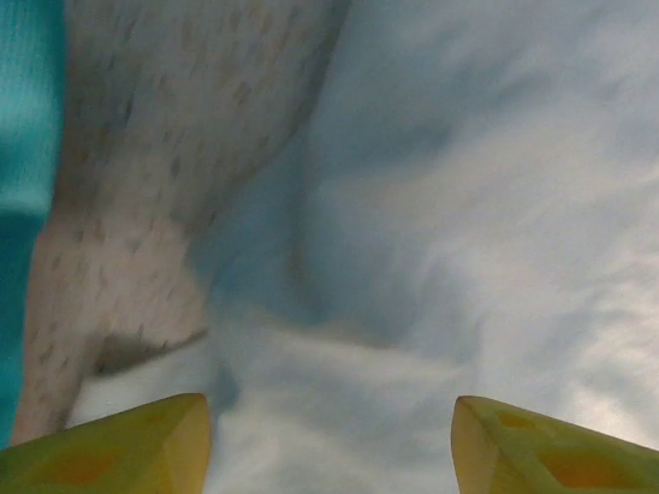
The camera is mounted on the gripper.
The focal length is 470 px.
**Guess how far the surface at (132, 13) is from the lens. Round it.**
Looks like 13 cm.

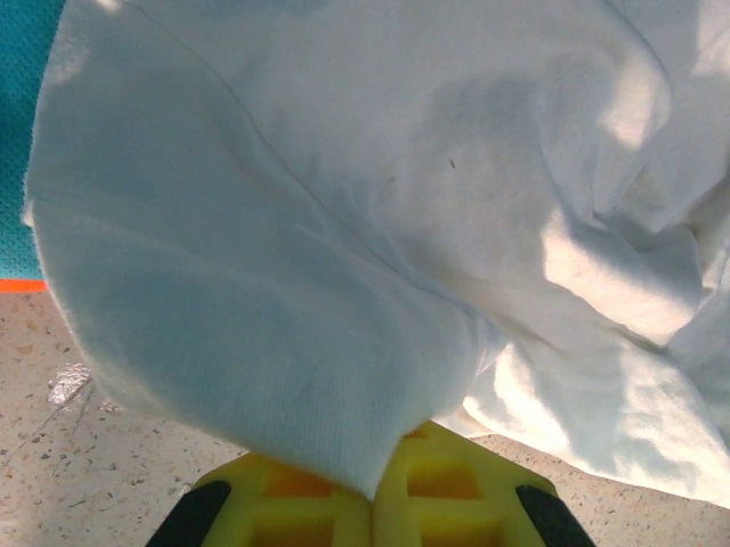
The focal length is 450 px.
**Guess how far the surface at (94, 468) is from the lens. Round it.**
Looks like 19 cm.

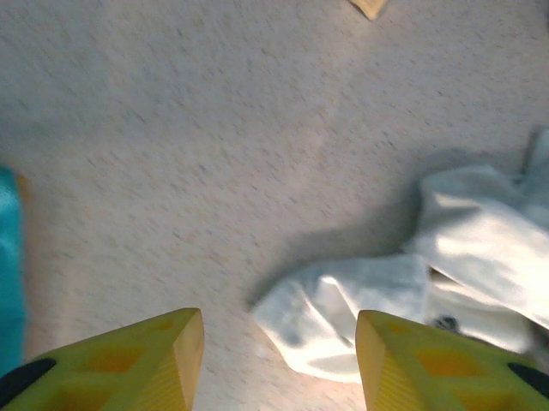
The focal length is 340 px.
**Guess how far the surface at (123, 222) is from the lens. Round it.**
Looks like 25 cm.

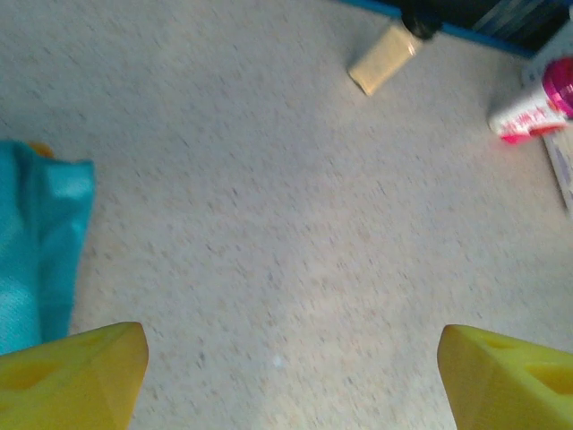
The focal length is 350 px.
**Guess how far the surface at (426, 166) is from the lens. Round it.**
Looks like 43 cm.

